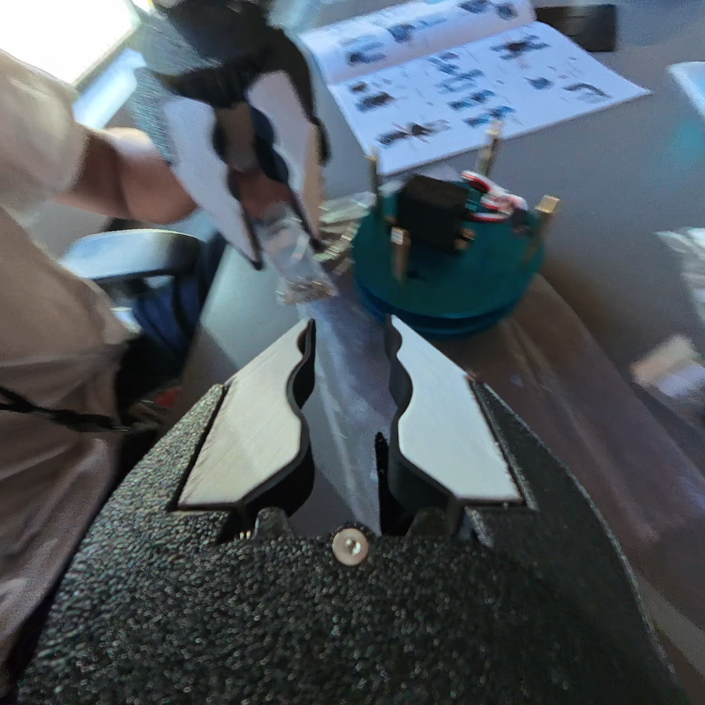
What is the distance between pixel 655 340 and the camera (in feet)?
0.63

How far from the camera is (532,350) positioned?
0.651 ft

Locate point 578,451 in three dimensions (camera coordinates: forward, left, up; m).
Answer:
(0.169, -0.124, -0.054)

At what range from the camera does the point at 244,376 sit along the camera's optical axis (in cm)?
9.6

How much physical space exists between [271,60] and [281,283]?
0.443ft

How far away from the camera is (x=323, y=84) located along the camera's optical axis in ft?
1.33

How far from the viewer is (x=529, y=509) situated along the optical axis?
2.40 inches

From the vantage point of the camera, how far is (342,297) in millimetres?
239

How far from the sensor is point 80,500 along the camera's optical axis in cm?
28.7

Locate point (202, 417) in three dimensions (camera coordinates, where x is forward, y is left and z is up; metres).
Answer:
(0.081, 0.040, -0.017)

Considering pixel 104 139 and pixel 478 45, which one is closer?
pixel 104 139

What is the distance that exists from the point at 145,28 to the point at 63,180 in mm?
202

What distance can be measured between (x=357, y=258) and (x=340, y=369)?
75 millimetres

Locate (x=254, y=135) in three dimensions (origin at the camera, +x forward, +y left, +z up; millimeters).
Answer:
(191, 61, 135)

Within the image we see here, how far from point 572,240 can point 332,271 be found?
188 mm

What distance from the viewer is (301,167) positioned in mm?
150

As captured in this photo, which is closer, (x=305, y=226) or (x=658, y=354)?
(x=305, y=226)

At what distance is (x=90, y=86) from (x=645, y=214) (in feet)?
8.37

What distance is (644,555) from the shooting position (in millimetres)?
145

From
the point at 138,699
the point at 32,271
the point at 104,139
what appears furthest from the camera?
the point at 104,139

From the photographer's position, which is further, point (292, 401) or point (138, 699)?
point (292, 401)

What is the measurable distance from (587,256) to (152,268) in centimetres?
52.9

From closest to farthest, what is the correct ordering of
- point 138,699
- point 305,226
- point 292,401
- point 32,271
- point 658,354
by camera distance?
point 138,699 → point 292,401 → point 305,226 → point 658,354 → point 32,271
